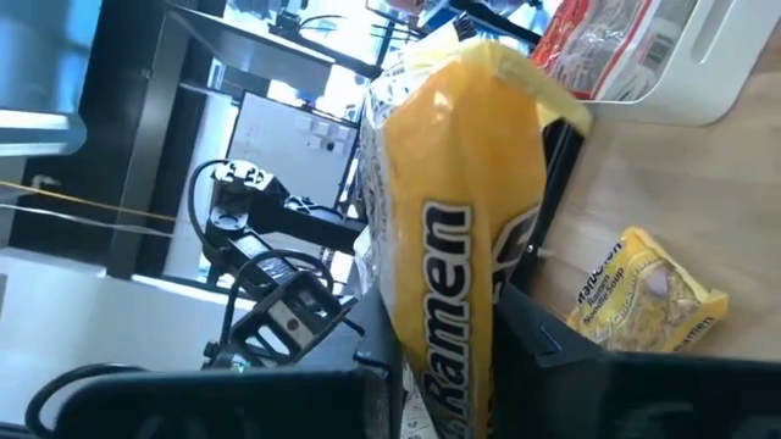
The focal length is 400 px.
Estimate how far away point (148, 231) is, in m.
2.889
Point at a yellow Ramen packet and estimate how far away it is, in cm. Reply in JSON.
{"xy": [647, 310], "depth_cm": 31.8}
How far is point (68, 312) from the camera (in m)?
2.639
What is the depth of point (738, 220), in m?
0.303
